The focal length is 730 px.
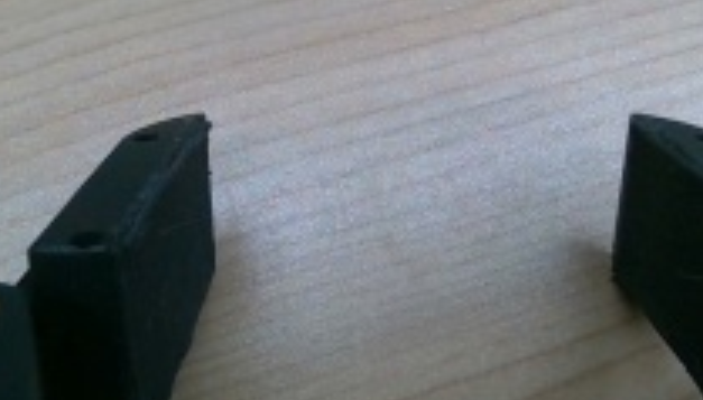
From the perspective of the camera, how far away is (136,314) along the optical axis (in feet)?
0.23

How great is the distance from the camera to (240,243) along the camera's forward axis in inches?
4.34

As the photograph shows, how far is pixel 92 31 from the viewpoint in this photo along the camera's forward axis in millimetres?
127

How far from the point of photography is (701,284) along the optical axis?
78mm

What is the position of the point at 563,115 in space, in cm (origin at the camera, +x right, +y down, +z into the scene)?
(3.5, -1.4, 12.0)

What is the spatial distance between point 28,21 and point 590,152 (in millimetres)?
100

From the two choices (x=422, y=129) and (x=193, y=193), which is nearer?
(x=193, y=193)

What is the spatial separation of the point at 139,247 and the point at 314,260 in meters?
0.04

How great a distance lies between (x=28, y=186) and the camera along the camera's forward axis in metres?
0.11

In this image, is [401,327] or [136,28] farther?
[136,28]

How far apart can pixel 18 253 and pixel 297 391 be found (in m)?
0.05

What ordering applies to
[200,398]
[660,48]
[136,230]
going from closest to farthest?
[136,230] < [200,398] < [660,48]

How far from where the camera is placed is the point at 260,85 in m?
0.12

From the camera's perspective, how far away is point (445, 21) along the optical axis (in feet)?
0.42

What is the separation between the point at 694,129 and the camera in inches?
3.45

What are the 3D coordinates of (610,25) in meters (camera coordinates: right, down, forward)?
(0.046, -0.031, 0.127)

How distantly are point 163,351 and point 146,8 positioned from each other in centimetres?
7.5

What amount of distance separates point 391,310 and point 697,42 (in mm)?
73

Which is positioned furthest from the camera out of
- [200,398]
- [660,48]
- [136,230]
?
[660,48]

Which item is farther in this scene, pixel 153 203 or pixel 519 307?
pixel 519 307

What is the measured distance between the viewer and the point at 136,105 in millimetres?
120

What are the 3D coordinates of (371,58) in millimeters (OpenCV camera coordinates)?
(3, -24, 124)

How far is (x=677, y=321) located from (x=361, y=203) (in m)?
0.05
